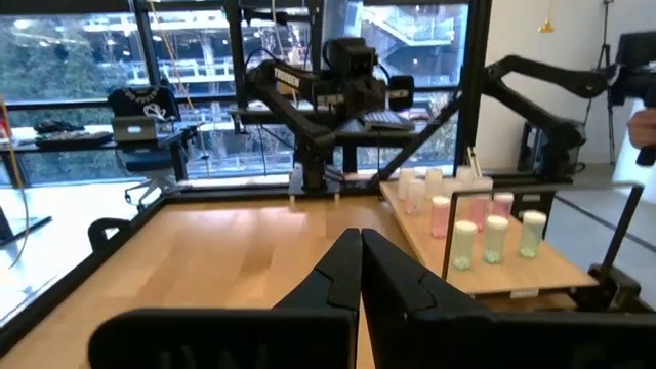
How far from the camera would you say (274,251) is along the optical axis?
59.3 centimetres

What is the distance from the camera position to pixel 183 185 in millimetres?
894

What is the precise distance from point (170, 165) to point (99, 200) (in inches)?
42.61

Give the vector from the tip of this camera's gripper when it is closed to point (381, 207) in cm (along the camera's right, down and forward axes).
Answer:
(10.6, 2.6, 64.7)

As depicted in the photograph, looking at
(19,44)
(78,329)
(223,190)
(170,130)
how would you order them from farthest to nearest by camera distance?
(19,44), (170,130), (223,190), (78,329)

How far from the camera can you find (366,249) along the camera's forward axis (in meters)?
0.087

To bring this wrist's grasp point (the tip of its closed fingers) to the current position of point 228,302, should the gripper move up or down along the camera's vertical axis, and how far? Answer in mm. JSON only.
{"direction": "down", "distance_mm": 143}

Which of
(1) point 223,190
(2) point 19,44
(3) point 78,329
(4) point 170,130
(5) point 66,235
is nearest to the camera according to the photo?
(3) point 78,329

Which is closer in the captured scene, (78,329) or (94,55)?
(78,329)

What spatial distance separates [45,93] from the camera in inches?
124.34

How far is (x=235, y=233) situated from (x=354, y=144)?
28.47 inches

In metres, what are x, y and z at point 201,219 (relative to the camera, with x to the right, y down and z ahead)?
(-0.282, 0.070, 0.721)

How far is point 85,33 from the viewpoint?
9.958 feet

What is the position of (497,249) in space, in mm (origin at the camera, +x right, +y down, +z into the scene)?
(229, 85, 453)

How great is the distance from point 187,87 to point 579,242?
137.92 inches

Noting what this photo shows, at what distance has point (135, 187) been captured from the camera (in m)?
3.258

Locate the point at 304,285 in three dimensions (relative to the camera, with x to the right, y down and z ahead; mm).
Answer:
(-5, 20, 67)

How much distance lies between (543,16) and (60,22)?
4.288 m

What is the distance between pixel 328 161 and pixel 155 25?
2.974 m

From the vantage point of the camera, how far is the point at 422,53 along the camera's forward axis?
3.363 meters

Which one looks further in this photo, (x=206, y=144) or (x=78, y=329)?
(x=206, y=144)

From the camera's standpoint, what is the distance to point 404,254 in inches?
3.24

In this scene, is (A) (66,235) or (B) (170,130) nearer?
(B) (170,130)

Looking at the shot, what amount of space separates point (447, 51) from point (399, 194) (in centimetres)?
321.3

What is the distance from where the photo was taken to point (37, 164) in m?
3.311

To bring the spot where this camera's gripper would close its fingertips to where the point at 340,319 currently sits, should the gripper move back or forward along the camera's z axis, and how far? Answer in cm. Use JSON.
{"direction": "back", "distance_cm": 7.3}

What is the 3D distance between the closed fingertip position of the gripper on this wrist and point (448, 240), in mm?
282
